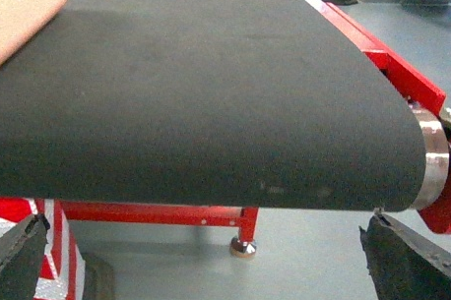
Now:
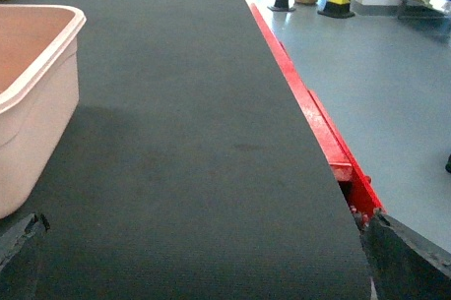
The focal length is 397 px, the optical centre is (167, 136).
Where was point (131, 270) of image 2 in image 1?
[122, 137]
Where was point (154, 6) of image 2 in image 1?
out of view
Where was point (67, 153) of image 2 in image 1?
[50, 41]
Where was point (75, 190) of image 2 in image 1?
[56, 66]
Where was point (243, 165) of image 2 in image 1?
[258, 50]
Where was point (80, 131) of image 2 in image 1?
[66, 27]
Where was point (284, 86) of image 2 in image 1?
[298, 0]
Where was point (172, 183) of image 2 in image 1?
[174, 62]
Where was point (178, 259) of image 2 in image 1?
[182, 125]
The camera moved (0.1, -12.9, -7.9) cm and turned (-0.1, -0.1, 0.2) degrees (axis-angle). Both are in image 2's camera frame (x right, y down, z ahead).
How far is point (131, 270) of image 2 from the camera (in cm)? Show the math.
Same point in image 1: (122, 137)
Lens distortion: small
Corrected for the turn = (122, 137) rotated by (0.1, 0.1, -0.2) degrees = (123, 136)
Shift in y = 136 - 270 = -134 px
Pixels from centre = 136 - 136 = 0 px
Depth = (focal length * move down - pixels from centre * move ahead) / shift = (397 * (-12.9) - 0 * (-7.9)) / (-134) = (-5121.3 - 0) / (-134) = -5121.3 / (-134) = 38.2 cm
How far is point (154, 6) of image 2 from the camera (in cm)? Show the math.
Same point in image 1: out of view, so can't triangulate
Depth ~ 120.5 cm
